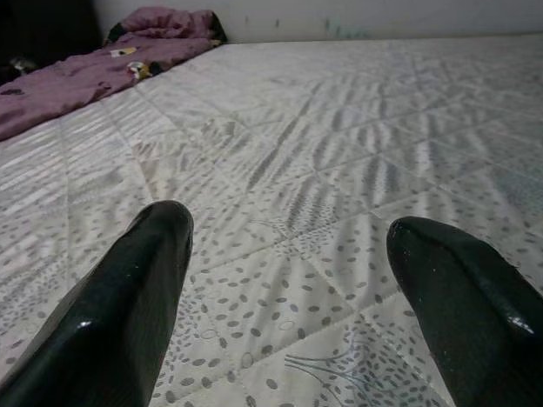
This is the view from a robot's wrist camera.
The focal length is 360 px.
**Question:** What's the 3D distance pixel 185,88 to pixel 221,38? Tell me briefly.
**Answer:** roughly 62.1 centimeters

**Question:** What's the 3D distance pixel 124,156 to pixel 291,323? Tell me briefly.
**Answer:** roughly 41.9 centimeters

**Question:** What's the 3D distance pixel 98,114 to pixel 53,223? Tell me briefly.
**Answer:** roughly 44.3 centimeters

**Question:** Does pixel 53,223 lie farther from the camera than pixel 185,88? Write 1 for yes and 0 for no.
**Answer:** 0

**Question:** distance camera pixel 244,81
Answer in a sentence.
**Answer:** Pixel 244,81 sits about 88.5 centimeters away.

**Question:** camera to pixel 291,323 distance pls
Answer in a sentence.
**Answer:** I'd say 26.1 centimeters.

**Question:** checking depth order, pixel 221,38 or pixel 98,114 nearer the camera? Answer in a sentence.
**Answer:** Pixel 98,114 is closer to the camera.

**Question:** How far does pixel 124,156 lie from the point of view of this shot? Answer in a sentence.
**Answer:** Its depth is about 55.7 centimeters.

